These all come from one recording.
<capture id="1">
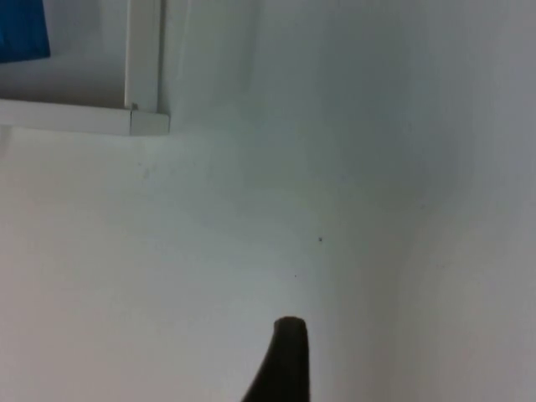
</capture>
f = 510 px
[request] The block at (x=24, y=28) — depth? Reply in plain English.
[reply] From the lens, the block at (x=24, y=28) is about 29.4 cm away.
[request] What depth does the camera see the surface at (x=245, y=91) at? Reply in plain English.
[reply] The surface at (x=245, y=91) is at a depth of 31.0 cm.
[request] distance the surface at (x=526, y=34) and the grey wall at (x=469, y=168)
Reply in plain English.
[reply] The segment joining the surface at (x=526, y=34) and the grey wall at (x=469, y=168) has a length of 8.4 cm.
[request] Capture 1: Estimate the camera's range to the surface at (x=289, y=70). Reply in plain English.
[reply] The surface at (x=289, y=70) lies at roughly 30.8 cm from the camera.
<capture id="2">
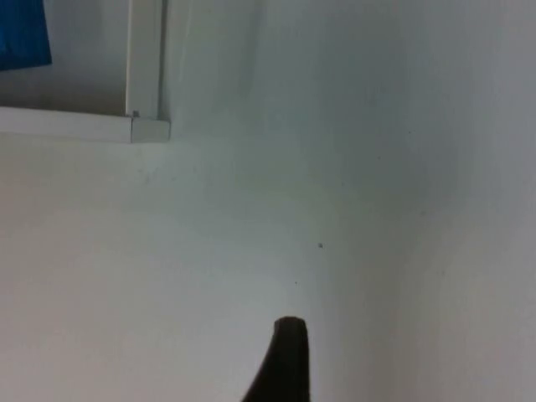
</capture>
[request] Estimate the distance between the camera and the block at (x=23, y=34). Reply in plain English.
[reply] The image puts the block at (x=23, y=34) at a depth of 29.2 cm.
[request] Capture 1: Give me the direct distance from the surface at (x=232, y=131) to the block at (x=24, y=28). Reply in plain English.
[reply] From the surface at (x=232, y=131) to the block at (x=24, y=28) it is 13.1 cm.
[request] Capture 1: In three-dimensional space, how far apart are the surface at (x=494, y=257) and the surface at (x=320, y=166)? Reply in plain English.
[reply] The surface at (x=494, y=257) and the surface at (x=320, y=166) are 11.8 cm apart.
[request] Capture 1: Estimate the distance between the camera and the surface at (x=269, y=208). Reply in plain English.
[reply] The distance from the camera to the surface at (x=269, y=208) is 31.3 cm.
